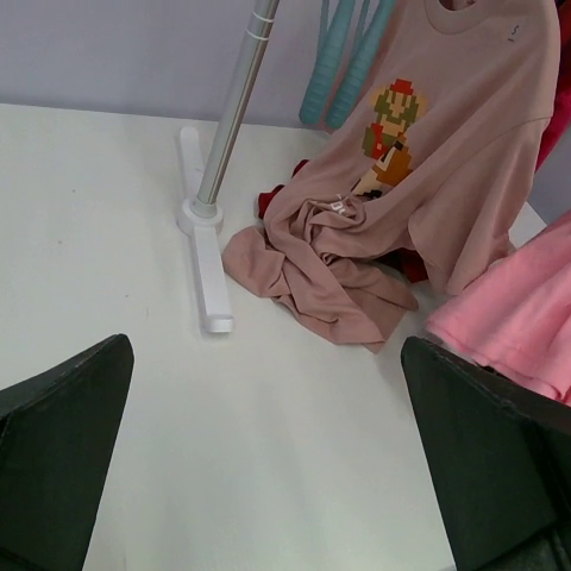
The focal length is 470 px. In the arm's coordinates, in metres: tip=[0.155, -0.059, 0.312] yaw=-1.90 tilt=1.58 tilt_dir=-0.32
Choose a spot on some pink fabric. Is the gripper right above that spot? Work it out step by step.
Pink fabric: at (562, 315)
Going straight down, the gripper lands at: (169, 551)
Gap right in the picture ~ 0.315 m
Gap up in the picture ~ 0.182 m
Picture right, in the arm's axes = (cos(yaw), sin(yaw)) = (cos(-1.90), sin(-1.90)) = (-0.323, -0.946)
Picture up, in the arm's axes = (-sin(yaw), cos(yaw)) = (0.946, -0.323)
Move = gap right * picture right + gap up * picture up = 0.315 * (-0.323, -0.946) + 0.182 * (0.946, -0.323) = (0.070, -0.357) m
New position = tip + move = (0.155, -0.059) + (0.070, -0.357) = (0.225, -0.416) m
Distance to move = sqrt(0.070**2 + (-0.357)**2) = 0.364 m
Lined up (within 0.02 m)? 0.364 >= 0.02, so no
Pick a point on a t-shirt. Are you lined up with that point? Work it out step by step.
T-shirt: at (426, 169)
Going straight down, the gripper lands at: (169, 551)
Gap right in the picture ~ 0.176 m
Gap up in the picture ~ 0.300 m
Picture right, in the arm's axes = (cos(yaw), sin(yaw)) = (cos(-1.90), sin(-1.90)) = (-0.323, -0.946)
Picture up, in the arm's axes = (-sin(yaw), cos(yaw)) = (0.946, -0.323)
Move = gap right * picture right + gap up * picture up = 0.176 * (-0.323, -0.946) + 0.300 * (0.946, -0.323) = (0.227, -0.263) m
New position = tip + move = (0.155, -0.059) + (0.227, -0.263) = (0.382, -0.322) m
Distance to move = sqrt(0.227**2 + (-0.263)**2) = 0.347 m
Lined up (within 0.02 m)? 0.347 >= 0.02, so no
